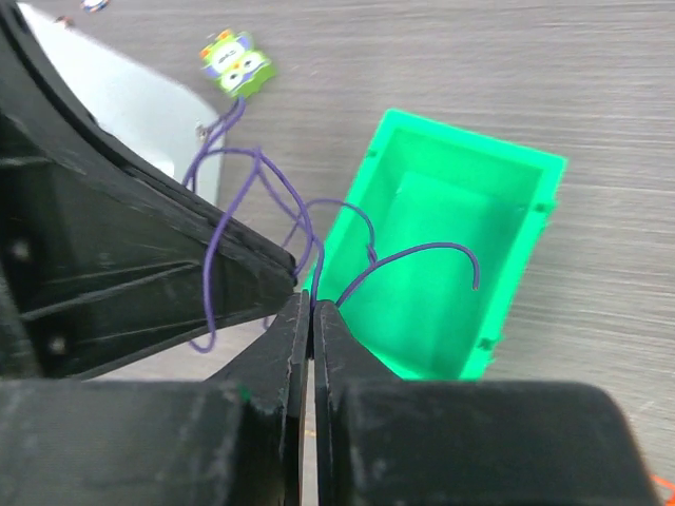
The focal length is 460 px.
Quick one: depth of the spot at pixel <141, 143>, in millimeters?

about 333 mm

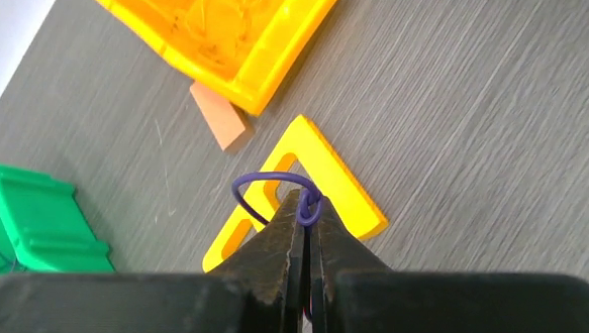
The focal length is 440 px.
Quick one: depth of the spot at pixel <549, 41>, in millimeters?

about 239 mm

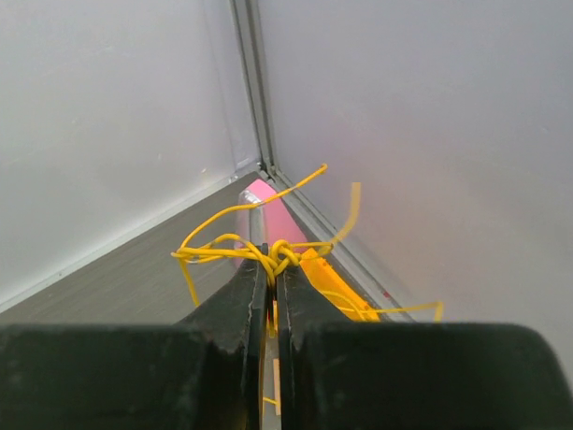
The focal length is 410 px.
Quick one: depth of the spot at pixel <389, 170>, in millimeters?

about 520 mm

